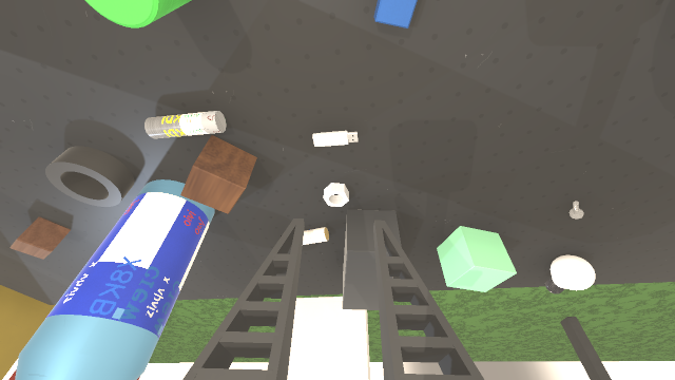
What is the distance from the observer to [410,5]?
4.93 inches

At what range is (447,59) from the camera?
153 millimetres

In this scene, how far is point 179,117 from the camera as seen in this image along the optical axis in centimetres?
17.4

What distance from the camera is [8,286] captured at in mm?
407

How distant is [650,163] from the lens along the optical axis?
0.664ft

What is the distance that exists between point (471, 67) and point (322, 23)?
0.089 metres

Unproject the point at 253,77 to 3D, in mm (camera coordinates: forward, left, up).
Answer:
(163, 52, 69)

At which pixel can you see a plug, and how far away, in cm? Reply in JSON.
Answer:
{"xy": [334, 138], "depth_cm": 18.7}

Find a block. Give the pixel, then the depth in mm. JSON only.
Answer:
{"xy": [219, 175], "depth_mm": 178}

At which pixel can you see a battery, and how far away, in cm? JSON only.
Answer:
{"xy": [186, 125], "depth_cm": 17.3}

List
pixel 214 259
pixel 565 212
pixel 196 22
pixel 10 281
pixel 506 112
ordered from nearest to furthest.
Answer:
pixel 196 22, pixel 506 112, pixel 565 212, pixel 214 259, pixel 10 281

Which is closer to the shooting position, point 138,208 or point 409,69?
point 409,69

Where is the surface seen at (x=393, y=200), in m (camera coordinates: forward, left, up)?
(0.241, -0.051, -0.009)

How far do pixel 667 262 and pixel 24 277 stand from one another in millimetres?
832

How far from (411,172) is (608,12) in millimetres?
135

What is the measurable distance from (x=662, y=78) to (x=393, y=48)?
0.530ft

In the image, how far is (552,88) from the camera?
0.163m

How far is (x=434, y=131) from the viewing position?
0.615ft

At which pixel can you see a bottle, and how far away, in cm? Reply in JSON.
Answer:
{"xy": [121, 292], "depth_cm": 16.6}

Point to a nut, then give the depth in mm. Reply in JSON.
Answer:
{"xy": [335, 198], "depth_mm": 235}

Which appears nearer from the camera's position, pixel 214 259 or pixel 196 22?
pixel 196 22

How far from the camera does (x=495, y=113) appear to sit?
17.6 centimetres
